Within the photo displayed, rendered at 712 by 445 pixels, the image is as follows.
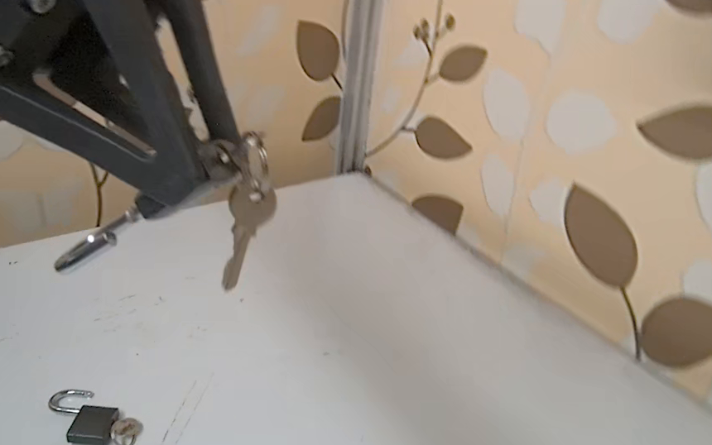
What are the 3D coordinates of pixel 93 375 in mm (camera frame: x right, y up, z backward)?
(-226, -125, -466)

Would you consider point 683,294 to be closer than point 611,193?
Yes

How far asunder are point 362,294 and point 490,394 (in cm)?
17.3

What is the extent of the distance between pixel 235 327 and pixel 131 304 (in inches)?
4.36

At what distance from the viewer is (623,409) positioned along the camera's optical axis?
515mm

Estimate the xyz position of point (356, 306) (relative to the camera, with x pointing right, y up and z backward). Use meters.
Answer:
(0.000, -0.086, -0.599)

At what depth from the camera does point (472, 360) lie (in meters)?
0.548

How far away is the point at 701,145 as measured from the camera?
0.528 m

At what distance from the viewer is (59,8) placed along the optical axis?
15.5cm

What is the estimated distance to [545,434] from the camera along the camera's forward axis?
47.7 cm

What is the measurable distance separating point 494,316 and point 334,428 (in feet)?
0.799

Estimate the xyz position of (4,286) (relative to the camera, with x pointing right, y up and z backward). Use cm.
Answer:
(-36.1, -6.3, -55.4)

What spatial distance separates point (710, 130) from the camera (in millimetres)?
519

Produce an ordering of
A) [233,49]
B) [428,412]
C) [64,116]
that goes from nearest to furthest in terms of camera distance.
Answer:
[64,116] → [428,412] → [233,49]

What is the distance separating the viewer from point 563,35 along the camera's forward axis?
617mm

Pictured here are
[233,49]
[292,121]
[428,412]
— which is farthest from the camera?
[292,121]

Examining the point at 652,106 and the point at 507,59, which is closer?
the point at 652,106

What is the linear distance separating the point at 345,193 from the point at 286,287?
0.249 m

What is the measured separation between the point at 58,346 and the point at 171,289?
0.405ft

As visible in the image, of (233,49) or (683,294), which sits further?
(233,49)

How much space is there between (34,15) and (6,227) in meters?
0.630

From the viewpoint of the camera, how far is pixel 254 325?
0.549m

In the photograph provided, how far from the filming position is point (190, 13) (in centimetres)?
19.5
